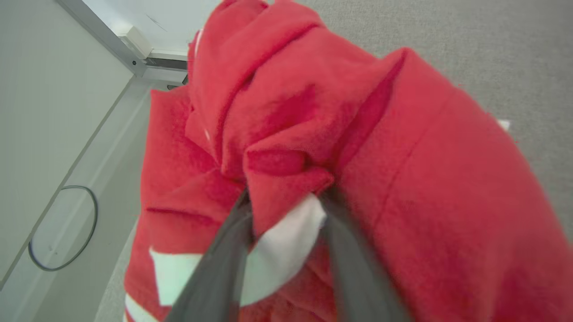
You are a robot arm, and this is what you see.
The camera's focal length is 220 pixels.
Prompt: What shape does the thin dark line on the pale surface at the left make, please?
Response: It makes a rounded, elongated loop, like an oval.

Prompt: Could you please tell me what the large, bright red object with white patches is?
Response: It looks like a piece of crumpled fabric, possibly a garment or towel.

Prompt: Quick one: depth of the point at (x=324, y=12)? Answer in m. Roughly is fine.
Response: 0.21 m.

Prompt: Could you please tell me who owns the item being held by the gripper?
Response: The photo can't show that.

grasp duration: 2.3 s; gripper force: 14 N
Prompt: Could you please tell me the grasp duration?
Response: 2.3 s

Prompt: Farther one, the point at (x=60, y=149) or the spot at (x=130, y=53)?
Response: The spot at (x=130, y=53).

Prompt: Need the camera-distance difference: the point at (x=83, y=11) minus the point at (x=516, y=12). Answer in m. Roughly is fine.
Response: 0.35 m.

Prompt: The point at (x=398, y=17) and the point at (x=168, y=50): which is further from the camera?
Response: The point at (x=168, y=50).

